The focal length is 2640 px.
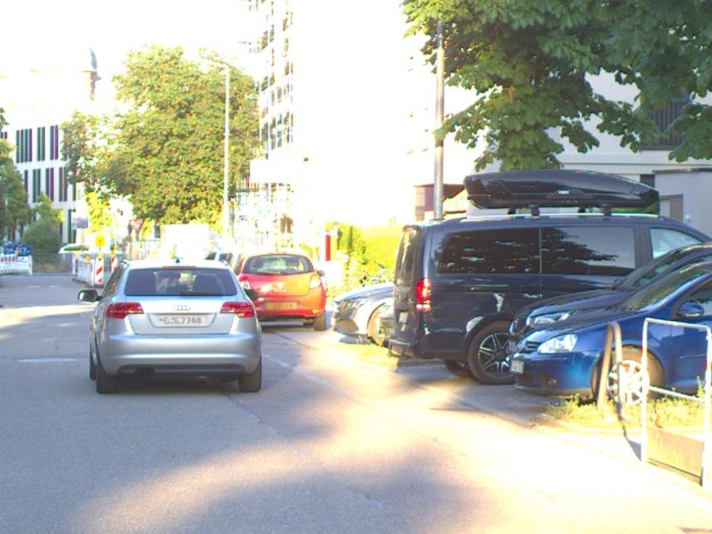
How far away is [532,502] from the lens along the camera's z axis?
55.1 feet

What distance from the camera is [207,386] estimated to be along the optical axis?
2804 centimetres

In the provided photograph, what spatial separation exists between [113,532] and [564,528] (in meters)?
2.60

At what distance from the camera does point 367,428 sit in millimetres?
22810

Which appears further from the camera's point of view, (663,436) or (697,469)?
(663,436)

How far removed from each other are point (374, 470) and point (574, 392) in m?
6.49

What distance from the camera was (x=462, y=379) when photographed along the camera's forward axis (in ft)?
100

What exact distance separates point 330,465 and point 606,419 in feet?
15.4

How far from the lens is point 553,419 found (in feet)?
79.4

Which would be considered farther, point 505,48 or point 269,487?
point 505,48

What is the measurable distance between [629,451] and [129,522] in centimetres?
650

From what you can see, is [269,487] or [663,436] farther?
[663,436]

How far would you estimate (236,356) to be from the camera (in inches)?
1056

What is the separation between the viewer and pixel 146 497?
16823 mm

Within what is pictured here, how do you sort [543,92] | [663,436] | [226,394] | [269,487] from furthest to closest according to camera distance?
[543,92] → [226,394] → [663,436] → [269,487]

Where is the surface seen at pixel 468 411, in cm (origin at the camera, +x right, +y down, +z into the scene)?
(108, 137, 2529)

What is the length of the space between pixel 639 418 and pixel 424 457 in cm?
367

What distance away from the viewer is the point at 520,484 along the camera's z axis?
1794 centimetres

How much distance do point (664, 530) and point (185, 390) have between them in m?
12.9

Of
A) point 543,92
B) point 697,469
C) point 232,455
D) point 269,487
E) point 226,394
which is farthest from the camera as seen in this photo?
point 543,92

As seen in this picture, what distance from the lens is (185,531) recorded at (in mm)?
14854

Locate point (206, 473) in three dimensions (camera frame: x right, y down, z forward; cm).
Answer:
(-105, 143, 1845)

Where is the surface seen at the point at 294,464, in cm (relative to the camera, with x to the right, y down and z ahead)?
(-44, 141, 1902)
